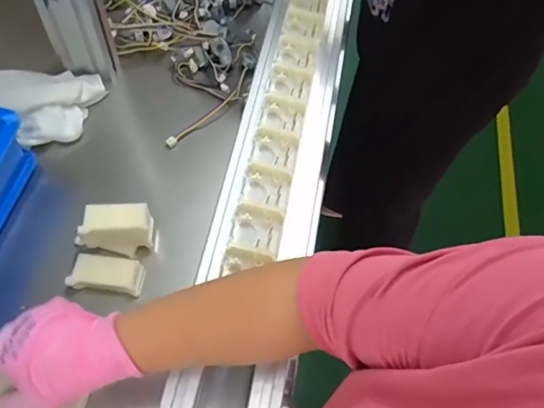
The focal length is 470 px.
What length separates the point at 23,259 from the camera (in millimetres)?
653

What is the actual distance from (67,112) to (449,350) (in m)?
0.63

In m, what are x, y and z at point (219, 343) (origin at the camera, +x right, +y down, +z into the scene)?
(-0.043, 0.115, 0.384)

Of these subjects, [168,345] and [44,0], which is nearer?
[168,345]

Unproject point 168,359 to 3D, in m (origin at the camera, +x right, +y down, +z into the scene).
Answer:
(-0.083, 0.125, 0.375)

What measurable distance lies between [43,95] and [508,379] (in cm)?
68.0

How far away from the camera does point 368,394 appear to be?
29.0cm

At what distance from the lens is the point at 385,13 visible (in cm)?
71.2

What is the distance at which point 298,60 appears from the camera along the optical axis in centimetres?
59.9

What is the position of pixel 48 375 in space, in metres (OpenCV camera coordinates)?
(-0.176, 0.135, 0.368)

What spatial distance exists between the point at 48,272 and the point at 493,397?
670 mm

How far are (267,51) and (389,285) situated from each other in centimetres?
41.6

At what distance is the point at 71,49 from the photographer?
706 mm

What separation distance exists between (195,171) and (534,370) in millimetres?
881

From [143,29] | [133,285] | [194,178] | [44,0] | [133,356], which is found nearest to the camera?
[133,356]

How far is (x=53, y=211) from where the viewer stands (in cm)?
71.9

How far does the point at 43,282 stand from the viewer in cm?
70.0

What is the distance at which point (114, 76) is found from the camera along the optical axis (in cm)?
75.2

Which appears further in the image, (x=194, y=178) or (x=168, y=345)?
(x=194, y=178)

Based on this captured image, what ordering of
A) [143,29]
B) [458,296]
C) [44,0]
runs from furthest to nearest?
[143,29] > [44,0] > [458,296]

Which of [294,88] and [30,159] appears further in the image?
[30,159]

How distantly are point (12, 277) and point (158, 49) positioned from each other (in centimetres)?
41.8

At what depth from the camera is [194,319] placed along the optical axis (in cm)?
37.8
